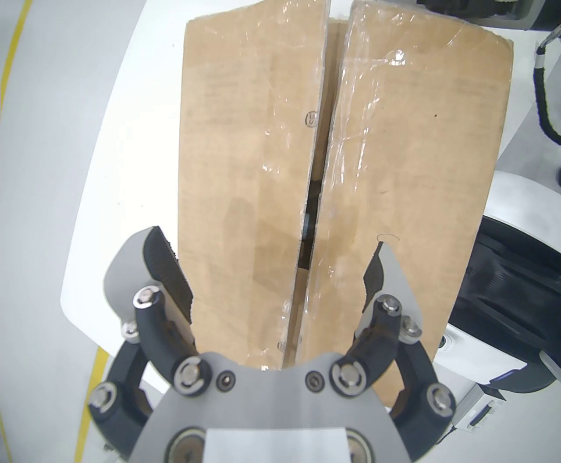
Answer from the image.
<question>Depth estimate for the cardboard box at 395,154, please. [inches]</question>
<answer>Somewhere near 5.7 inches.</answer>
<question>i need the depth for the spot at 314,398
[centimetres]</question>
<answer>I'd say 5.3 centimetres.</answer>
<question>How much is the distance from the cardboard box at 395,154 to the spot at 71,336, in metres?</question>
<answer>approx 2.143 metres</answer>
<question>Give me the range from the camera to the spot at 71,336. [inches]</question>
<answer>I'd say 55.4 inches.</answer>
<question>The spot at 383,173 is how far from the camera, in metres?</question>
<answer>Maybe 0.150 metres.</answer>
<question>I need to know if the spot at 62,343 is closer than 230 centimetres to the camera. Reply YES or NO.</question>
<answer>YES</answer>
